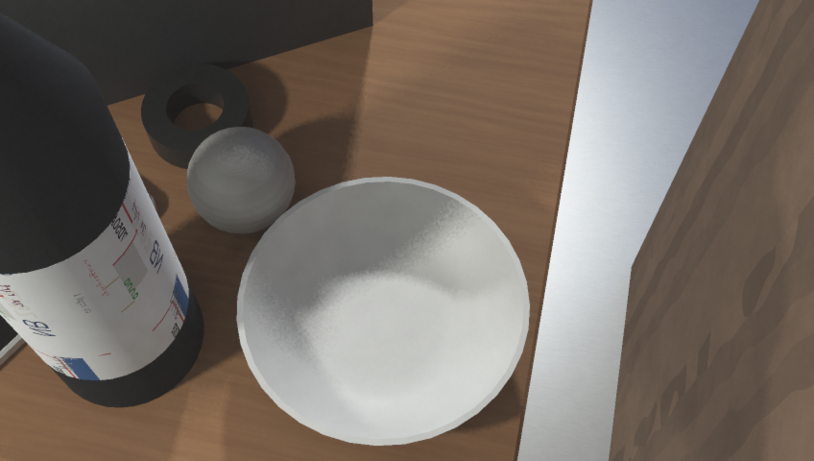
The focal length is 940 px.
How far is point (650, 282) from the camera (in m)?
1.175
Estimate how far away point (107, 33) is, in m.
0.503
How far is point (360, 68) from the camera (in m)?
0.564
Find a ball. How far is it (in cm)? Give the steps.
Pixel: (240, 180)
Edge pixels: (202, 141), (278, 217)
Size in the image = sqrt((278 - 202)**2 + (217 - 141)**2) = 107 px
Real size ~ 5.4 cm
Depth = focal length * real size / size in the image = 940 * 5.4 / 107 = 47.4 cm
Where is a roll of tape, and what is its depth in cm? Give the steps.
Pixel: (186, 94)
Edge pixels: (149, 138), (239, 80)
Size in the image = sqrt((239 - 149)**2 + (138 - 80)**2) = 107 px
Real size ~ 6.0 cm
Depth = focal length * real size / size in the image = 940 * 6.0 / 107 = 52.7 cm
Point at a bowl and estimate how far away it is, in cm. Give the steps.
Pixel: (383, 310)
Edge pixels: (237, 311), (529, 311)
Size in the image = 529 - 237 = 292 px
Real size ~ 14.1 cm
Depth = focal length * real size / size in the image = 940 * 14.1 / 292 = 45.4 cm
